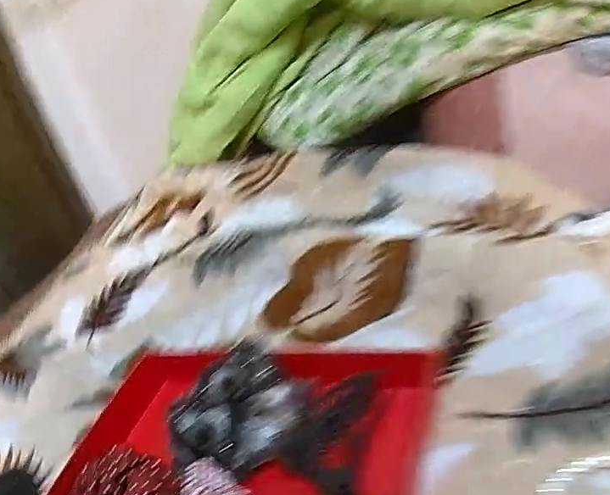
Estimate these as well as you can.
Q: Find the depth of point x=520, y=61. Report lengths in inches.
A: 19.1 in.
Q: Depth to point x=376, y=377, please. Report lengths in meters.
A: 0.310 m.
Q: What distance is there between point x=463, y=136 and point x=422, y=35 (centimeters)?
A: 12.4 cm.
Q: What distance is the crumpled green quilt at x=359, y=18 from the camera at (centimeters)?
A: 61.1 cm.
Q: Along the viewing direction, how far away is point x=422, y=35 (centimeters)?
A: 53.4 cm.
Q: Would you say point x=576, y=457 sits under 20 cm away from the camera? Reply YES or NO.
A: NO.
